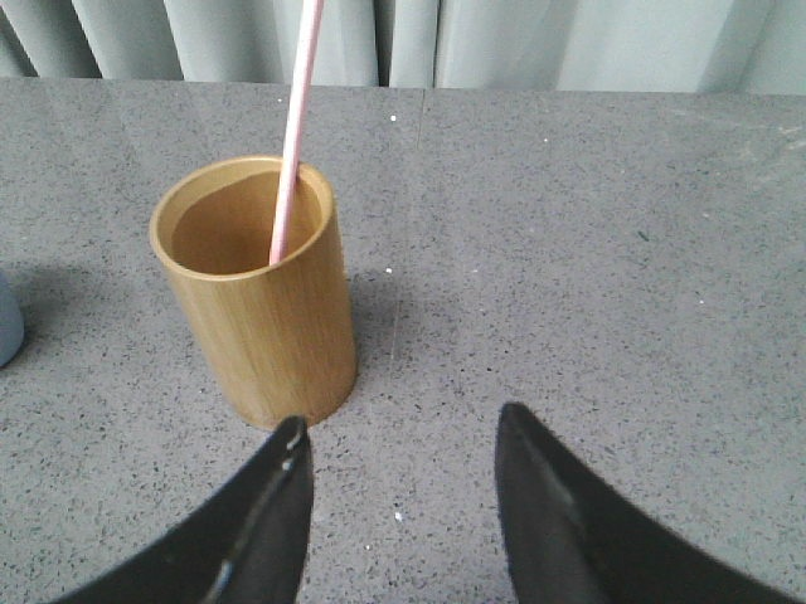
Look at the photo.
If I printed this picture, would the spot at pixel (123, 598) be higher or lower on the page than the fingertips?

lower

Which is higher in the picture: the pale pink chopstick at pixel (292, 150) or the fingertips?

the pale pink chopstick at pixel (292, 150)

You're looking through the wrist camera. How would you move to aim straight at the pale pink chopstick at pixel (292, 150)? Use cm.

5.4 centimetres to the left, 2.9 centimetres up

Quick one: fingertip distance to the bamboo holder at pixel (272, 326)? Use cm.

approximately 16.4 centimetres

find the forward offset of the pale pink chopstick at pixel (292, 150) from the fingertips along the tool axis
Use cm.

approximately 19.5 centimetres

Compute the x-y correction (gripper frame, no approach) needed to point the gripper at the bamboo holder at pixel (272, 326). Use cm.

5.9 centimetres to the left, 3.9 centimetres down

